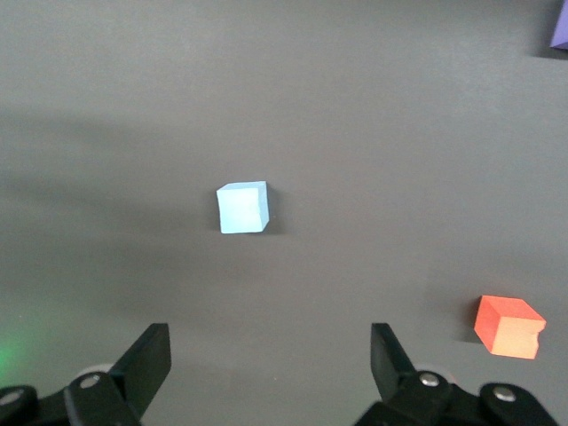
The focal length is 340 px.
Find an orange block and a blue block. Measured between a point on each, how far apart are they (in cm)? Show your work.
Orange block: at (508, 327), depth ≈ 47.4 cm
Blue block: at (241, 207), depth ≈ 46.8 cm
Gap across the image ≈ 40.6 cm
Depth gap = 47.4 − 46.8 = 0.6 cm
Total distance = √(gap across the image² + depth gap²) = √(40.6² + 0.6²) = 40.6 cm
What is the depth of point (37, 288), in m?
0.604
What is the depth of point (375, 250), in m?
0.527
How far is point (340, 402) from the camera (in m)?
0.601
